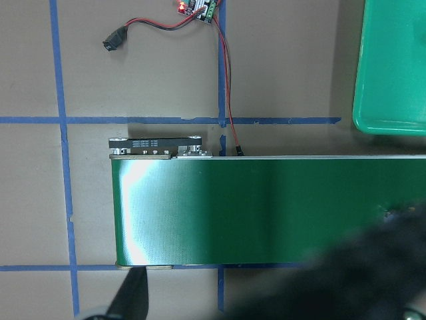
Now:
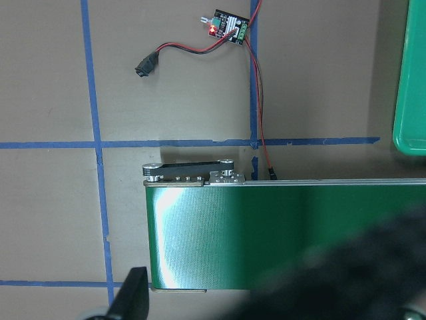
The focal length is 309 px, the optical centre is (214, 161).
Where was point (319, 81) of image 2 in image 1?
[284, 61]
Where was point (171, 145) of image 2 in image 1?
[139, 122]
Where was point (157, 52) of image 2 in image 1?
[126, 26]
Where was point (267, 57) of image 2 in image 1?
[235, 36]
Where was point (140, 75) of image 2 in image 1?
[108, 48]
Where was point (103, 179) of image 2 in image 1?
[68, 157]
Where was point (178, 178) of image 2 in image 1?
[145, 151]
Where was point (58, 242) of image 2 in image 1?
[18, 223]
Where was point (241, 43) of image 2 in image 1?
[209, 22]
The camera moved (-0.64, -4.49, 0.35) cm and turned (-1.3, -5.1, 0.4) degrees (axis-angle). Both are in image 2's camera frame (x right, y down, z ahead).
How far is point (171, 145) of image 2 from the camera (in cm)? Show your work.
Match in image 1: (139, 122)
Lens distortion: small
Without the rotation = (139, 122) rotated by (1.3, 5.1, -0.4) degrees = (167, 116)
Shift in y = 116 - 145 = -29 px
Pixels from centre = 116 - 161 = -45 px
Depth = (focal length * move down - pixels from centre * move ahead) / shift = (309 * (-4.49) - (-45) * 0.35) / (-29) = (-1387.41 - (-15.75)) / (-29) = -1371.66 / (-29) = 47.3 cm
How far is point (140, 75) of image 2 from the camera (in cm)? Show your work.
Match in image 1: (108, 48)
Lens distortion: small
Without the rotation = (108, 48) rotated by (1.3, 5.1, -0.4) degrees = (136, 44)
Shift in y = 44 - 75 = -31 px
Pixels from centre = 44 - 161 = -117 px
Depth = (focal length * move down - pixels from centre * move ahead) / shift = (309 * (-4.49) - (-117) * 0.35) / (-31) = (-1387.41 - (-40.95)) / (-31) = -1346.46 / (-31) = 43.4 cm
